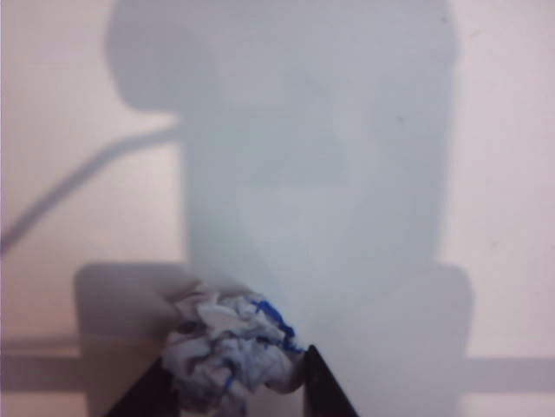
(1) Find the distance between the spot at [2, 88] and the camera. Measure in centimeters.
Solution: Around 10.1cm.
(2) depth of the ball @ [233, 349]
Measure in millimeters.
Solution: I'd say 97mm.
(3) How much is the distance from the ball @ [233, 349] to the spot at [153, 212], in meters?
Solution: Approximately 0.042m.
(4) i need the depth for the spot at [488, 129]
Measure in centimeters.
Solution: It's about 10.4cm away.
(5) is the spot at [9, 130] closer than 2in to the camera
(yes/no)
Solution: no
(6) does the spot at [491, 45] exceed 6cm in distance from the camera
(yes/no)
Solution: yes
